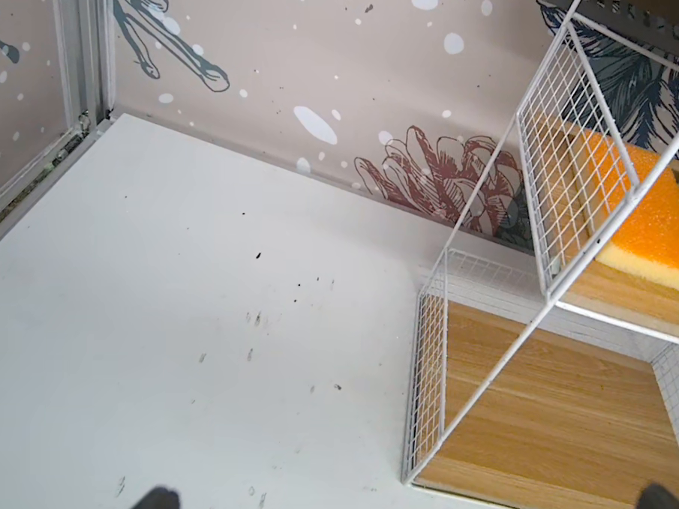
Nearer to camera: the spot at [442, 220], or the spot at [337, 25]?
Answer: Of the spot at [442, 220] and the spot at [337, 25], the camera is closer to the spot at [337, 25].
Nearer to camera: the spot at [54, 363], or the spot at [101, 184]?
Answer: Of the spot at [54, 363] and the spot at [101, 184], the camera is closer to the spot at [54, 363].
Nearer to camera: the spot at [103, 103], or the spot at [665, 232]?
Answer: Of the spot at [103, 103] and the spot at [665, 232], the camera is closer to the spot at [665, 232].
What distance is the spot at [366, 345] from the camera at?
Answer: The range from the camera to the spot at [366, 345] is 51.5cm.
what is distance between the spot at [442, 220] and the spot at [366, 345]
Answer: The distance from the spot at [442, 220] to the spot at [366, 345] is 25.9cm.
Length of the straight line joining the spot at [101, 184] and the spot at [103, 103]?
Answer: The spot at [103, 103] lies at a distance from the spot at [101, 184] of about 15.4cm.
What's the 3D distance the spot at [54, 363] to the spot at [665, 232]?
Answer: The distance from the spot at [54, 363] to the spot at [665, 232] is 45.4cm.
